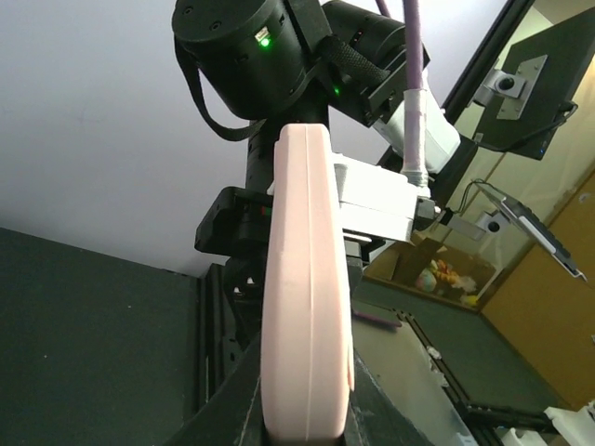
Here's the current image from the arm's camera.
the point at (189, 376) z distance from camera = 50.5 centimetres.
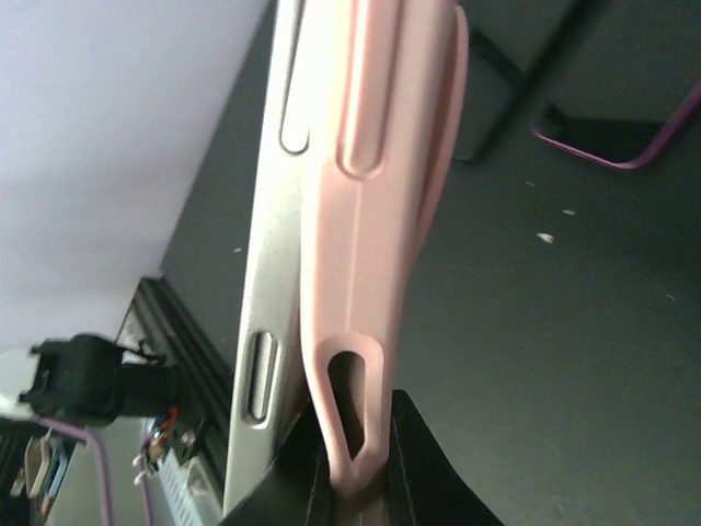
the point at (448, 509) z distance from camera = 5.1 centimetres.
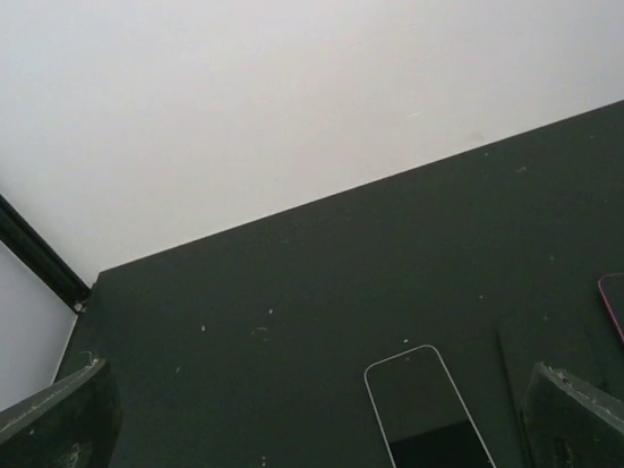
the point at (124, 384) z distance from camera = 49.9 centimetres.
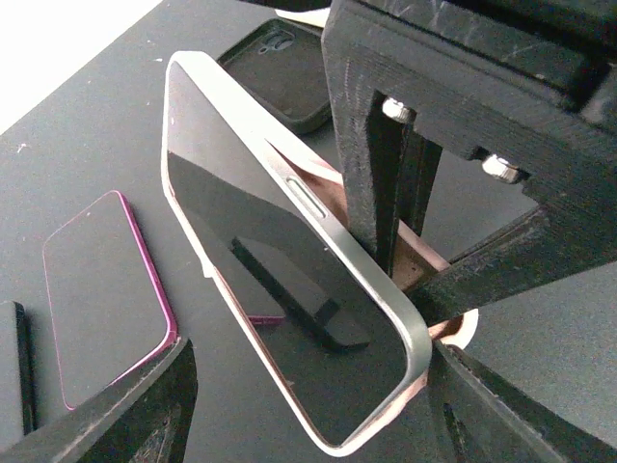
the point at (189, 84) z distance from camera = 13.7 centimetres.
